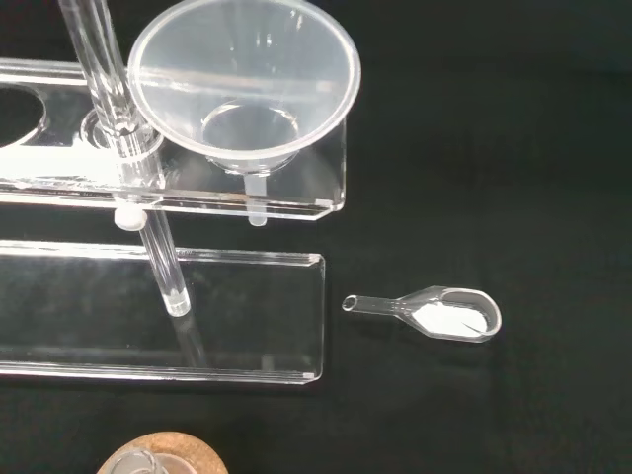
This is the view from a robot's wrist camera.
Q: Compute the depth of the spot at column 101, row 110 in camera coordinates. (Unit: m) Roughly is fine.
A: 0.25 meters from the camera.
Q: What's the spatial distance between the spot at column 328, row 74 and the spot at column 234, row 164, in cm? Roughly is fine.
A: About 5 centimeters.
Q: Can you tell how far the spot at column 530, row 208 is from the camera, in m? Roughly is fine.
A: Close to 0.48 meters.
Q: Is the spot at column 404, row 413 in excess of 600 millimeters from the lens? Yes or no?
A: No.
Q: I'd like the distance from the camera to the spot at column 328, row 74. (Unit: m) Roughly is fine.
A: The depth is 0.25 meters.
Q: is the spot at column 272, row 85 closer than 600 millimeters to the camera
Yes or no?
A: Yes.
